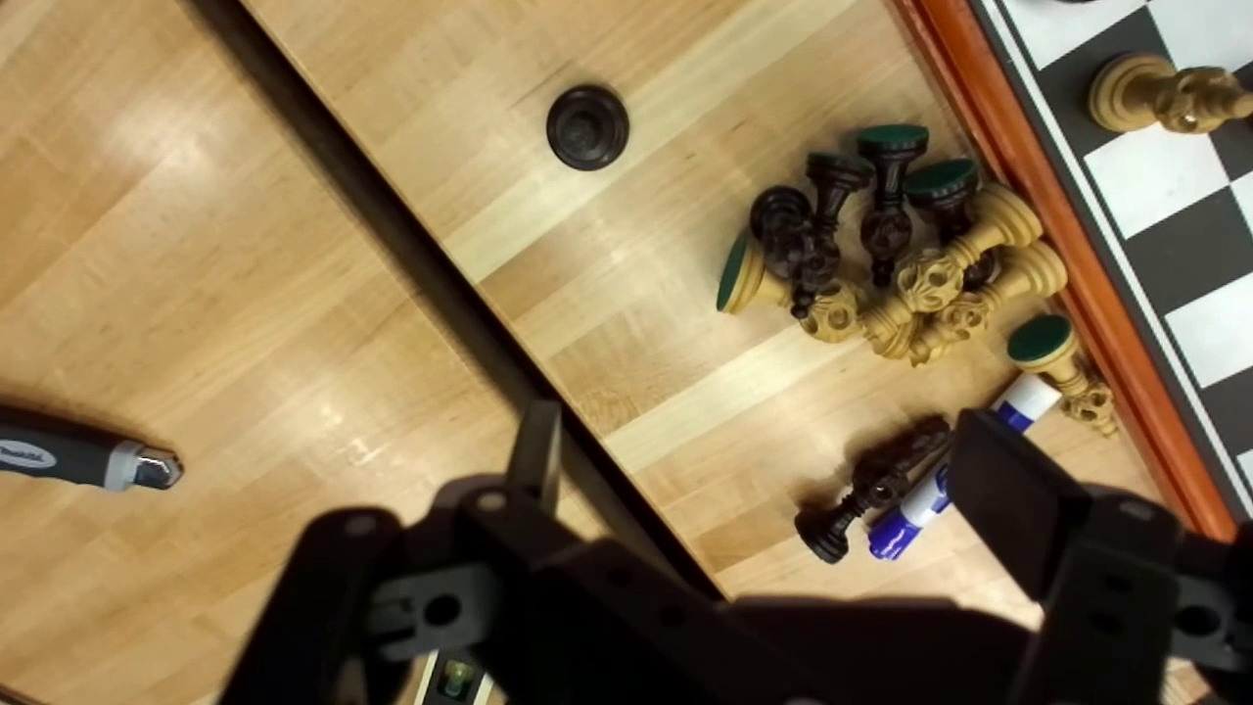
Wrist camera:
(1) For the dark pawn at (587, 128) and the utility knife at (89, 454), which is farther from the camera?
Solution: the utility knife
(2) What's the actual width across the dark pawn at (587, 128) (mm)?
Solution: around 37 mm
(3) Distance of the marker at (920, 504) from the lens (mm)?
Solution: around 354 mm
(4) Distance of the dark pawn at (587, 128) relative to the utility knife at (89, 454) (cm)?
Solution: around 33.5 cm
